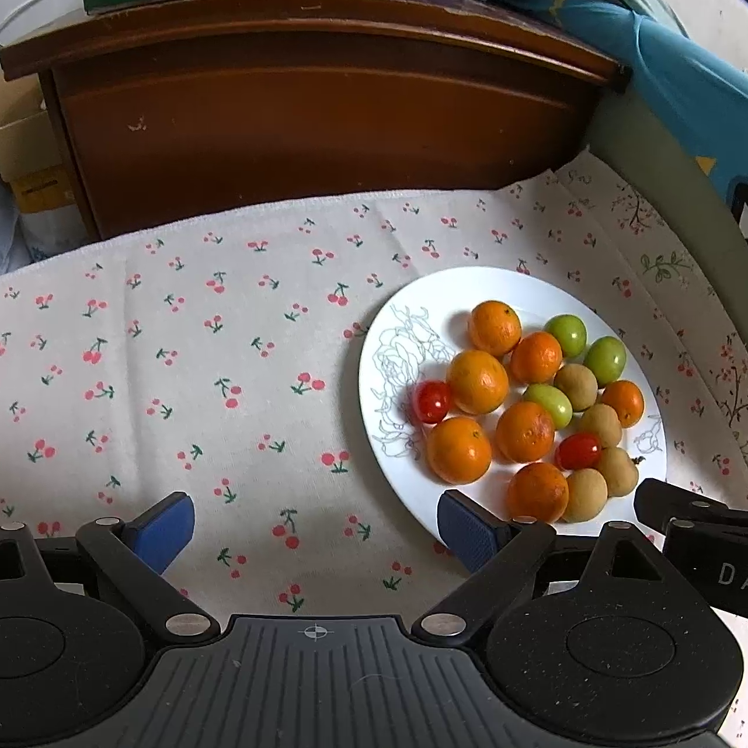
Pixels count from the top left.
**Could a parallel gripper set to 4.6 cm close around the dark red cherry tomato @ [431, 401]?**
Yes.

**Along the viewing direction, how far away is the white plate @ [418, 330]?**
24.7 cm.

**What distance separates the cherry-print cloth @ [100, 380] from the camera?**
22.7 cm.

